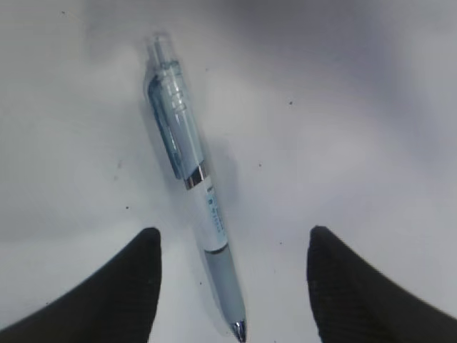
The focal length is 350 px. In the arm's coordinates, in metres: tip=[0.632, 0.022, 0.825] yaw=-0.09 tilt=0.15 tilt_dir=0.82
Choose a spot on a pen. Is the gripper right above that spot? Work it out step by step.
Pen: at (193, 178)
Going straight down, the gripper lands at: (225, 205)
Error right in the image ~ -0.015 m
Error up in the image ~ 0.017 m
Image right, in the arm's axes = (cos(yaw), sin(yaw)) = (cos(-0.09), sin(-0.09)) = (0.996, -0.090)
Image up, in the arm's axes = (-sin(yaw), cos(yaw)) = (0.090, 0.996)
Move = error right * image right + error up * image up = -0.015 * (0.996, -0.090) + 0.017 * (0.090, 0.996) = (-0.013, 0.018) m
Goal = tip + move = (0.632, 0.022) + (-0.013, 0.018) = (0.619, 0.040) m
Distance to move = sqrt((-0.013)**2 + 0.018**2) = 0.022 m
Lined up (within 0.02 m)? 0.022 >= 0.02, so no
